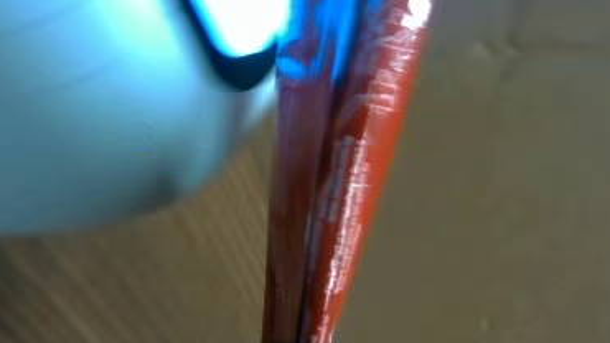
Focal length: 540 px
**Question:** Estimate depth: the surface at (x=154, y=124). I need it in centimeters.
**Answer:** 8.4 centimeters

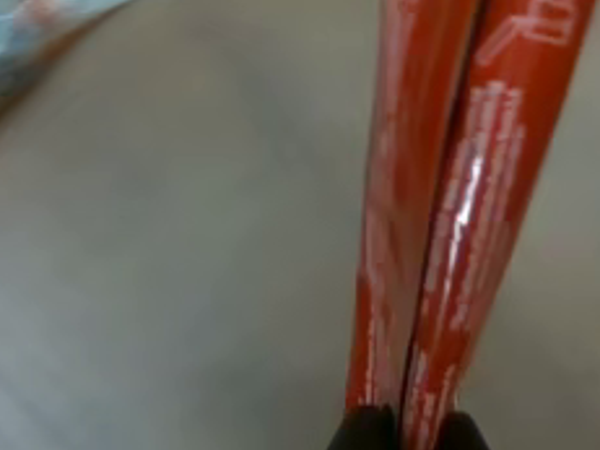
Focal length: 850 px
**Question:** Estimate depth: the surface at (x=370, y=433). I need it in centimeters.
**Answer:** 8.6 centimeters

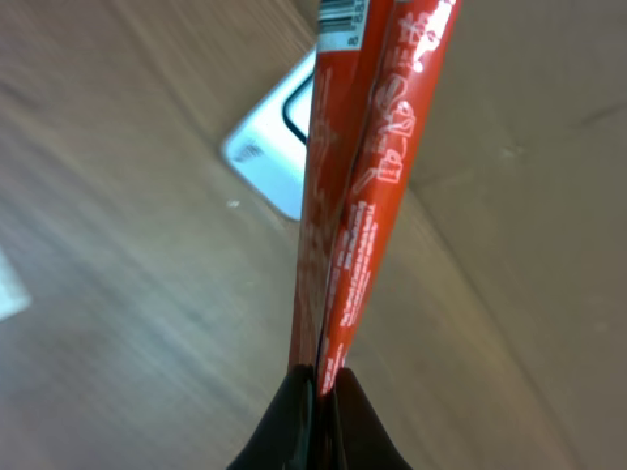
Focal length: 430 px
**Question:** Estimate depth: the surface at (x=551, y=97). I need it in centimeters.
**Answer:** 30.6 centimeters

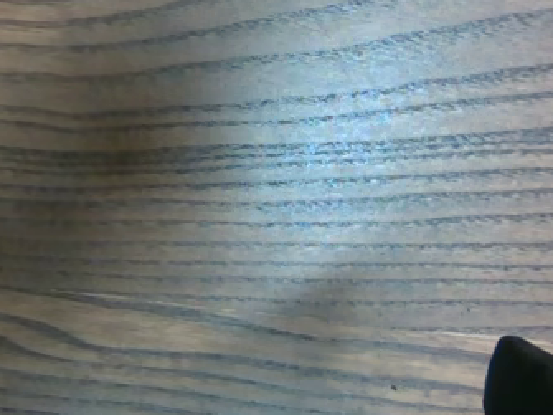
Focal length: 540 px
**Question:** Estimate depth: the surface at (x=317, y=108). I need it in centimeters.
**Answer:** 15.1 centimeters

